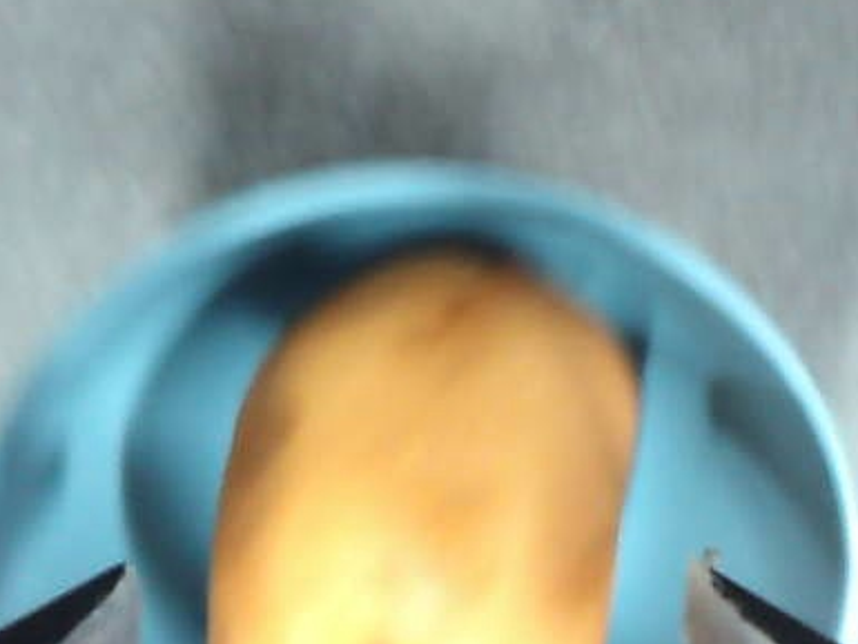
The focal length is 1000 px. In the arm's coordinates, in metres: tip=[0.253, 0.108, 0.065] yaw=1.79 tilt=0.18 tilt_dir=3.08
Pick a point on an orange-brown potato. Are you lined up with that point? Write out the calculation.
Orange-brown potato: pixel (424, 542)
Spot straight below the gripper: (426, 589)
Gap right in the picture ≈ -0.001 m
Gap up in the picture ≈ 0.006 m
Picture right, in the arm's axes = (cos(yaw), sin(yaw)) = (cos(1.79), sin(1.79)) = (-0.217, 0.976)
Picture up, in the arm's axes = (-sin(yaw), cos(yaw)) = (-0.976, -0.217)
Move = gap right × picture right + gap up × picture up = -0.001 × (-0.217, 0.976) + 0.006 × (-0.976, -0.217) = (-0.006, -0.002) m
Target = tip + move = (0.253, 0.108) + (-0.006, -0.002) = (0.247, 0.106) m
Length of the move = √((-0.006)² + (-0.002)²) = 0.006 m
Lined up (within 0.02 m)? 0.006 < 0.02, so yes
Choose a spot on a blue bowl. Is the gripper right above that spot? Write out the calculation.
Blue bowl: pixel (765, 420)
Spot straight below the gripper: (426, 589)
Gap right in the picture ≈ 0.049 m
Gap up in the picture ≈ 0.021 m
Picture right, in the arm's axes = (cos(yaw), sin(yaw)) = (cos(1.79), sin(1.79)) = (-0.217, 0.976)
Picture up, in the arm's axes = (-sin(yaw), cos(yaw)) = (-0.976, -0.217)
Move = gap right × picture right + gap up × picture up = 0.049 × (-0.217, 0.976) + 0.021 × (-0.976, -0.217) = (-0.031, 0.043) m
Target = tip + move = (0.253, 0.108) + (-0.031, 0.043) = (0.222, 0.151) m
Length of the move = √((-0.031)² + 0.043²) = 0.053 m
Lined up (within 0.02 m)? 0.053 ≥ 0.02, so no
